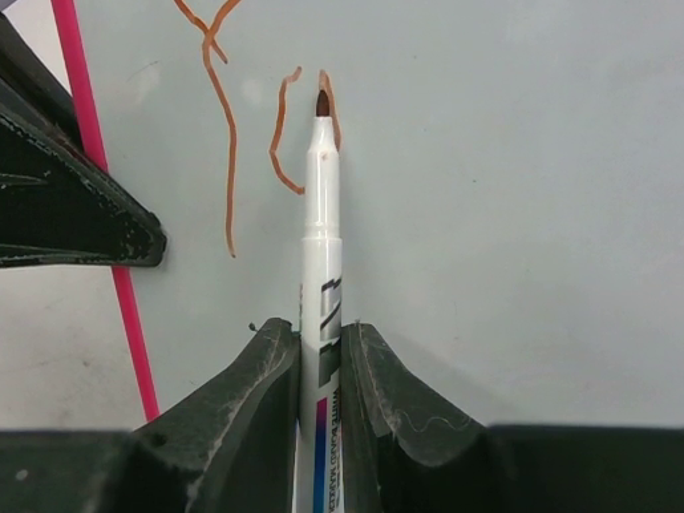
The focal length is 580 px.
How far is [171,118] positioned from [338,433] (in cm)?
9.1

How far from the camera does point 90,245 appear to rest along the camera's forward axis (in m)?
0.163

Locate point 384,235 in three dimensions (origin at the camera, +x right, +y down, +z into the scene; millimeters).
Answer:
(12, -6, 160)

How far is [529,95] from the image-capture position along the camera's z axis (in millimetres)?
136

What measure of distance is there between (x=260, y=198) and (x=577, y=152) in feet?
0.270

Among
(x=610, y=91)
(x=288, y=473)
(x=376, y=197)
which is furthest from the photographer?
(x=376, y=197)

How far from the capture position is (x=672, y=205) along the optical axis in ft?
0.475

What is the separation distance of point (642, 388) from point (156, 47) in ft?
0.551

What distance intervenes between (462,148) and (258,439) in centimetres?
9.5

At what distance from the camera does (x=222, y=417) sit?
0.082m

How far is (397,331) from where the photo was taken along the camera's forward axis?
176mm

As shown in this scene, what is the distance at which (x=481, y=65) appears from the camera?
0.439 ft

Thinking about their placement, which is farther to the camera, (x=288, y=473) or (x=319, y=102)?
(x=319, y=102)

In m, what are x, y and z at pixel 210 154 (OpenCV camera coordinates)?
(-0.035, -0.027, 0.155)

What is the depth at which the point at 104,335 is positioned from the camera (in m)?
0.335

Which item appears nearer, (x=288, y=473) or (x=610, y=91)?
(x=288, y=473)

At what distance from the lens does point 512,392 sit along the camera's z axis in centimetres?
18.1

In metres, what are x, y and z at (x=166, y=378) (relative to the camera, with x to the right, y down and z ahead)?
(-0.062, 0.043, 0.202)

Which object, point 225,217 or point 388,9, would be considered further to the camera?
point 225,217

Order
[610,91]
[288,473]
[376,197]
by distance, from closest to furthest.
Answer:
1. [288,473]
2. [610,91]
3. [376,197]

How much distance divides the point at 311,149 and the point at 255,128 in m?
0.017

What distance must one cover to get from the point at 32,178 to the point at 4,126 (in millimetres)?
15

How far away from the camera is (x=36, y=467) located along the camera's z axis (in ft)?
0.100
